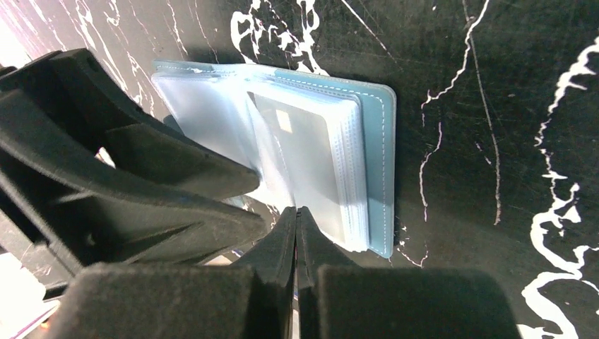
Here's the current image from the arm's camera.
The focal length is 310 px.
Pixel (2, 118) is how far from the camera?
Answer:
about 9.3 centimetres
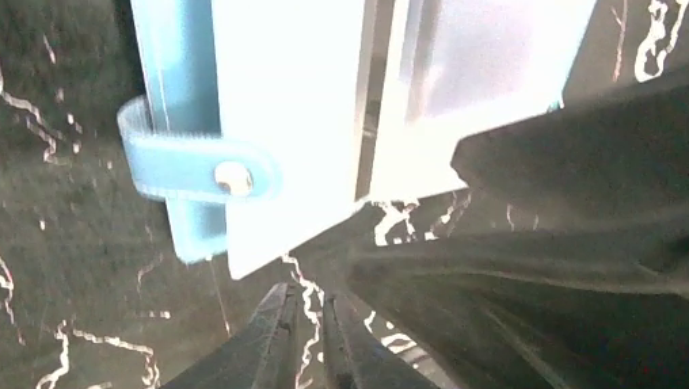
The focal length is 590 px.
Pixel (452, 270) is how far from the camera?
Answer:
about 12.5 centimetres
